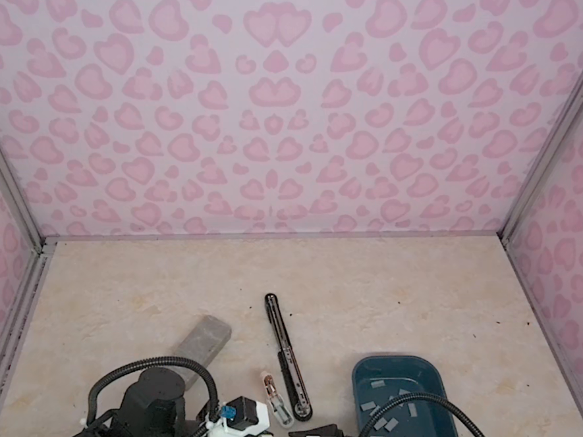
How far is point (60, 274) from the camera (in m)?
1.18
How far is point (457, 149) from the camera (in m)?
1.09
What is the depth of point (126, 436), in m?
0.57
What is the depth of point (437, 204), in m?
1.21
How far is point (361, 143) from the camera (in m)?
1.07
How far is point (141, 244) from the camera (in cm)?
123.2
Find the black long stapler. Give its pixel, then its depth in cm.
(295, 382), 94.8 cm
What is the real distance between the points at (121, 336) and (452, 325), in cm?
71.3
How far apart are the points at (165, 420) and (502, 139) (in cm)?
94.1
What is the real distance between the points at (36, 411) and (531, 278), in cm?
115.0
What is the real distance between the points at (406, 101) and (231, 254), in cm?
51.3
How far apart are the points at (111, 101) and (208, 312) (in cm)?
48.2
